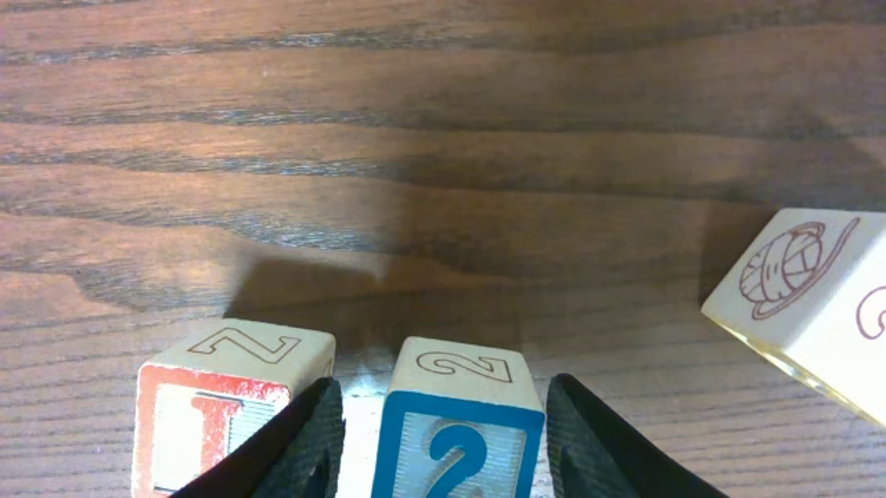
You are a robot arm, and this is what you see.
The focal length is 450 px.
**If a sideways scanning beam hits the cube at pixel (x=798, y=299) after the block at pixel (x=463, y=415), is it travelling toward the right or left?
1. left
2. right**
2

**If an object at the centre and the cube at pixel (x=798, y=299) were listed from right to left, would the cube at pixel (x=798, y=299) be listed before or after the centre object?
1. after
2. before**
2

